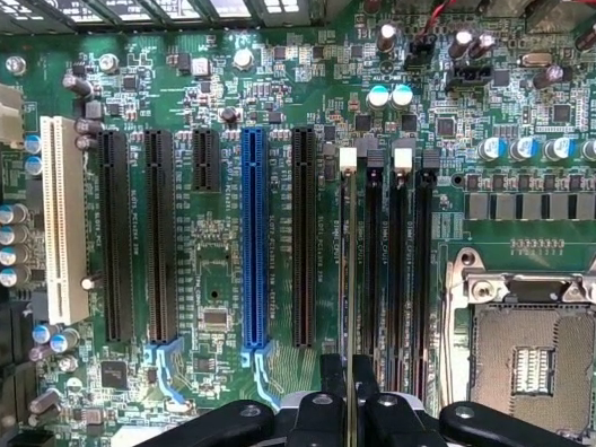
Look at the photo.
I want to know how far the point at 384,301 is from the camera. (Unit: meters) Digits only.
0.184
Any idea how far the point at 50,246 is from the point at 75,218, in meters? Digits only.
0.015
Is the gap between the camera and the point at 151,290 smaller than 0.1 m? Yes or no?
no
What is the distance between the camera and the point at 75,218, in meters? Digits only.
0.190
Depth estimate for the point at 231,131, please. (Unit: meters) Digits only.
0.191
Measure the straight-line distance from the point at 384,301 to the point at 138,112. (Unit: meters) Digits only.
0.133
